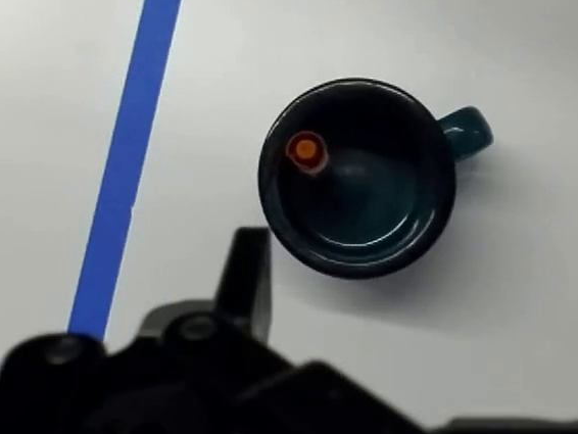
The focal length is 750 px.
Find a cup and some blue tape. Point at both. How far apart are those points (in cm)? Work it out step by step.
Cup: at (362, 155), depth ≈ 46.6 cm
Blue tape: at (116, 196), depth ≈ 47.7 cm
Difference across the image ≈ 15.8 cm
Depth difference = 47.7 - 46.6 = 1.1 cm
Distance = √(difference across the image² + depth difference²) = √(15.8² + 1.1²) = 15.8 cm
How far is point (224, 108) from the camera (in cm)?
48.1
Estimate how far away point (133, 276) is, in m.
0.471
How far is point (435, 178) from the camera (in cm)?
39.0
